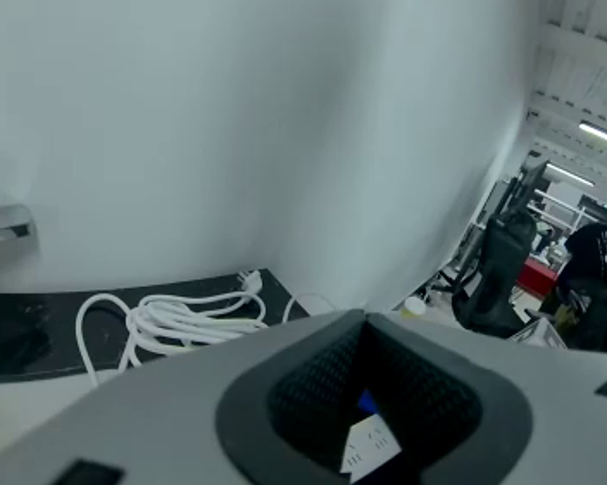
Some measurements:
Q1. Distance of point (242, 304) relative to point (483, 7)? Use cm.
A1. 173.7 cm.

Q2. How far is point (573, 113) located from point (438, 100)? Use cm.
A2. 471.9 cm.

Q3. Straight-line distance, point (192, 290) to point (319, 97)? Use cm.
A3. 59.7 cm.

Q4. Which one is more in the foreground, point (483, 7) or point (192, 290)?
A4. Point (192, 290).

